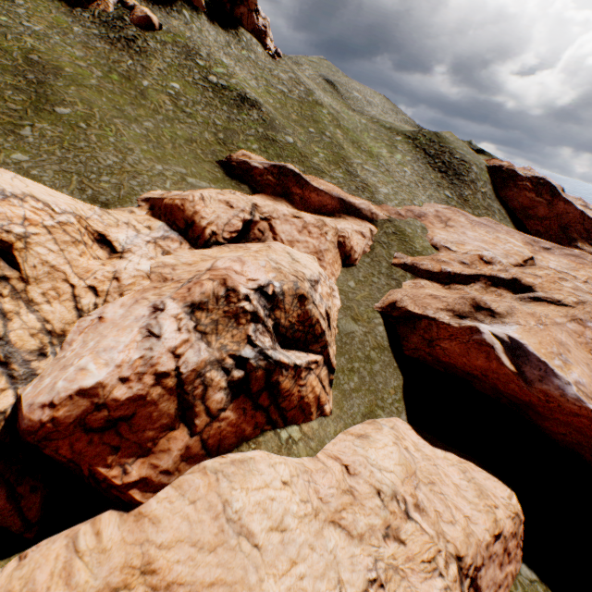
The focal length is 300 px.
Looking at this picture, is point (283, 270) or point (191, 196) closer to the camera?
point (283, 270)

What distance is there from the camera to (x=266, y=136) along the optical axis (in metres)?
36.7

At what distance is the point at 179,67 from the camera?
3712cm

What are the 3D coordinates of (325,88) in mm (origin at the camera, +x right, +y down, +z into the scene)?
(6675, -47575, 67812)

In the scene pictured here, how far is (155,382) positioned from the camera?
1251cm

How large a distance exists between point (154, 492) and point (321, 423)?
924 centimetres

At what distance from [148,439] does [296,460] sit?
7.09 meters

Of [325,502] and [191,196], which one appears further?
[191,196]

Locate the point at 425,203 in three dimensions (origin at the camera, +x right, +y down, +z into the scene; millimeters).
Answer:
(18691, -13465, 42875)

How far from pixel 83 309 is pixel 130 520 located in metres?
9.86

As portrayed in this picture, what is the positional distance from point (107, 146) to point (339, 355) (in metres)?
25.5

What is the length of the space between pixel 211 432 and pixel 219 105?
125ft

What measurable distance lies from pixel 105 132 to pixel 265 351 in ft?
82.0

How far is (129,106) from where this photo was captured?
29.7 m

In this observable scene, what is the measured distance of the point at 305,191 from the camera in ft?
100

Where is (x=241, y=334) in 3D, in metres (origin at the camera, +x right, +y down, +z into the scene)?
(-2.63, 1.86, 14.36)

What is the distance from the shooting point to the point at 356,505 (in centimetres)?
1327

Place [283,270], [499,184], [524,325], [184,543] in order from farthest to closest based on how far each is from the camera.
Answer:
1. [499,184]
2. [524,325]
3. [283,270]
4. [184,543]

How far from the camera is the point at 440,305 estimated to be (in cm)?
2348

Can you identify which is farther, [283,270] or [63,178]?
[63,178]

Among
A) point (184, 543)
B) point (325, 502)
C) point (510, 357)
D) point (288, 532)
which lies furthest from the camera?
point (510, 357)

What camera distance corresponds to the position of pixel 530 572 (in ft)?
54.3

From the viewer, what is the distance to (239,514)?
38.6ft
